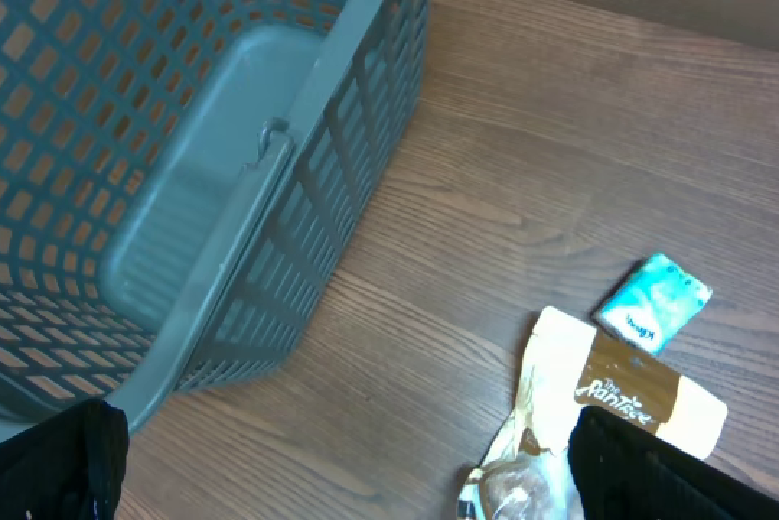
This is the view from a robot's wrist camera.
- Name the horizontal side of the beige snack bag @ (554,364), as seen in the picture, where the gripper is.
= left
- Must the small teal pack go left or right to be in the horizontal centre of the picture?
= left
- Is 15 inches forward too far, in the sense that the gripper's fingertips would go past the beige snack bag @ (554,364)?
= Yes.
